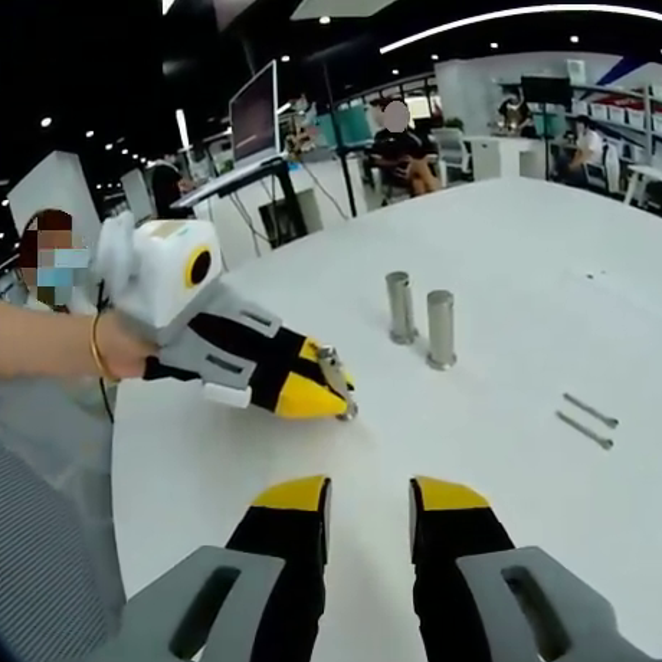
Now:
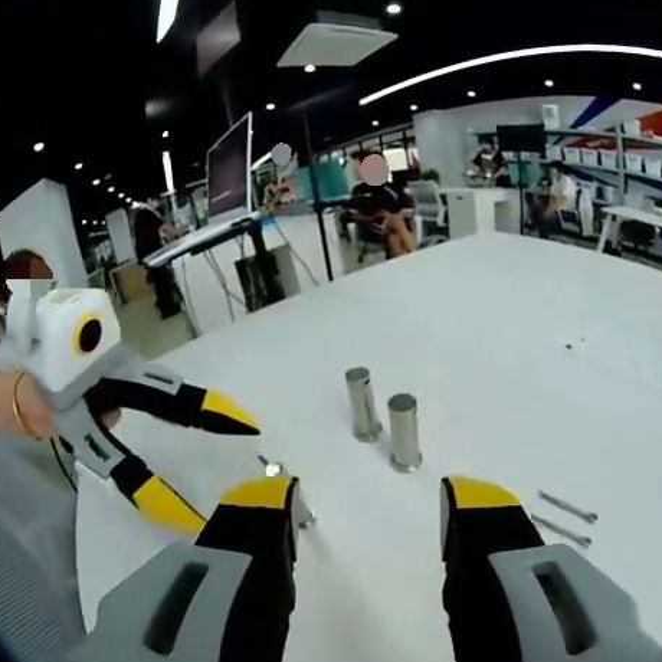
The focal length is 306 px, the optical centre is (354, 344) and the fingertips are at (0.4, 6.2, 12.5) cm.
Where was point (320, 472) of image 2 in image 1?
[360, 371]
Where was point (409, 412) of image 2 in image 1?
[446, 307]
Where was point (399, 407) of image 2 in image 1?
[438, 300]
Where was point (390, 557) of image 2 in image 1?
[429, 445]
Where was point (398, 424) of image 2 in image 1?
[436, 323]
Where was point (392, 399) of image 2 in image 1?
[430, 294]
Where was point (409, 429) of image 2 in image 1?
[446, 330]
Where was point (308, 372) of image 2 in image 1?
[344, 289]
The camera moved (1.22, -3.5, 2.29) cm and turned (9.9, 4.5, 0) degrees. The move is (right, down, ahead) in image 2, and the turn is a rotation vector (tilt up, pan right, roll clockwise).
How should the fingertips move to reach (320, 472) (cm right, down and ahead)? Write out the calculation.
Match in image 1: (360, 371)
Lens distortion: too large to triangulate
Depth ~ 23.1 cm
Right of the camera ~ -2.8 cm
Down from the camera ~ 10.4 cm
From the fingertips = (right, down, depth) - fingertips = (-2.8, 10.4, 23.1) - (0.4, 6.2, 12.5) = (-3.2, 4.2, 10.6) cm
Between the fingers? no
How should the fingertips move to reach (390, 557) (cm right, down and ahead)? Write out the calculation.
Match in image 1: (429, 445)
Lens distortion: too large to triangulate
Depth ~ 15.9 cm
Right of the camera ~ 2.3 cm
Down from the camera ~ 13.6 cm
From the fingertips = (right, down, depth) - fingertips = (2.3, 13.6, 15.9) - (0.4, 6.2, 12.5) = (1.9, 7.4, 3.4) cm
Between the fingers? no
